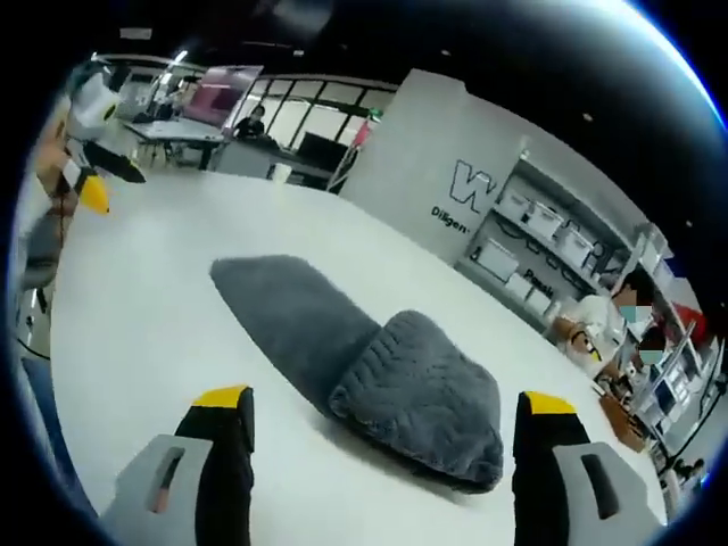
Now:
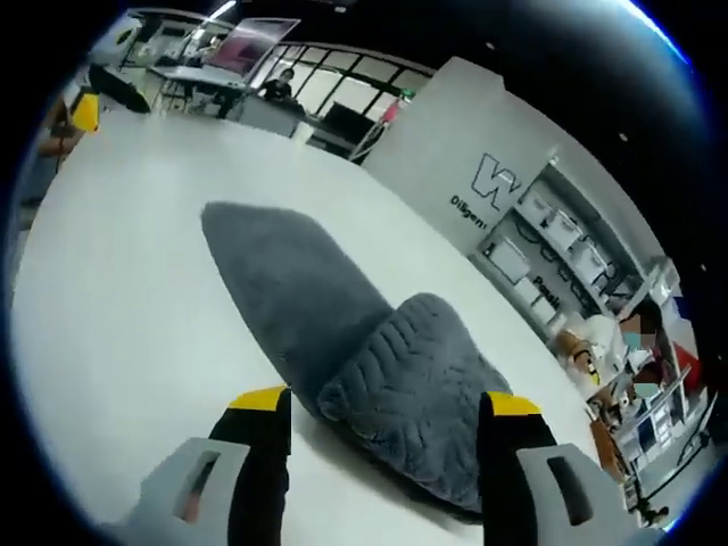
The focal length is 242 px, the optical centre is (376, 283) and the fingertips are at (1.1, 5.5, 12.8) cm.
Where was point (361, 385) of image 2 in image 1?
[358, 386]
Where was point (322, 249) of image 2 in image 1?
[313, 285]
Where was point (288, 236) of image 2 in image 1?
[285, 279]
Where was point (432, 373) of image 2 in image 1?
[416, 372]
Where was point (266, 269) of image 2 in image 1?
[274, 311]
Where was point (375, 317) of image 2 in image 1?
[368, 336]
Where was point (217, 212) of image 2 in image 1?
[225, 268]
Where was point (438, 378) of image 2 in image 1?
[422, 375]
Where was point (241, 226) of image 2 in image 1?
[245, 278]
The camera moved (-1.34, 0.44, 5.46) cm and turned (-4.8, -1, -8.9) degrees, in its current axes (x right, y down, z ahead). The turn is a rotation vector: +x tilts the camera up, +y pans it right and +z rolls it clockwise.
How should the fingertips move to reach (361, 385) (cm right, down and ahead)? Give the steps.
Match in image 1: (358, 386)
Lens distortion: too large to triangulate
Depth ~ 13.4 cm
Right of the camera ~ -0.9 cm
Down from the camera ~ 6.1 cm
From the fingertips = (right, down, depth) - fingertips = (-0.9, 6.1, 13.4) - (1.1, 5.5, 12.8) = (-2.0, 0.6, 0.6) cm
If I closed now, would that point be between the fingertips? maybe
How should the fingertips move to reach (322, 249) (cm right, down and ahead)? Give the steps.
Match in image 1: (313, 285)
Lens distortion: small
Without the rotation = (313, 285) rotated by (4.8, 1, 8.9) degrees = (319, 255)
Disparity in y = 255 - 249 = 6 px, too small to triangulate
Depth ~ 29.2 cm
Right of the camera ~ -6.7 cm
Down from the camera ~ -4.2 cm
From the fingertips = (right, down, depth) - fingertips = (-6.7, -4.2, 29.2) - (1.1, 5.5, 12.8) = (-7.8, -9.7, 16.4) cm
If I closed now, would that point be between the fingertips? no
